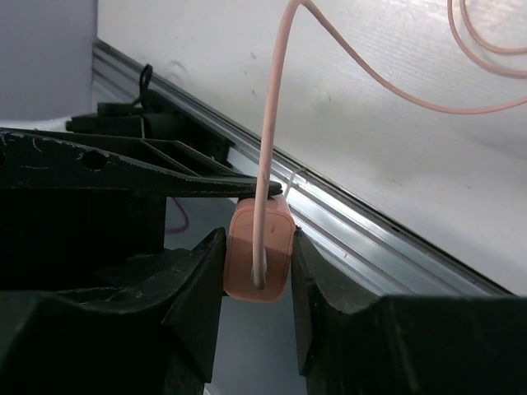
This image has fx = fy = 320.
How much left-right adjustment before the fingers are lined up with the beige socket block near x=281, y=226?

Right 10 mm.

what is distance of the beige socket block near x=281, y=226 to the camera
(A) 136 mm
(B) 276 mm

(A) 136 mm

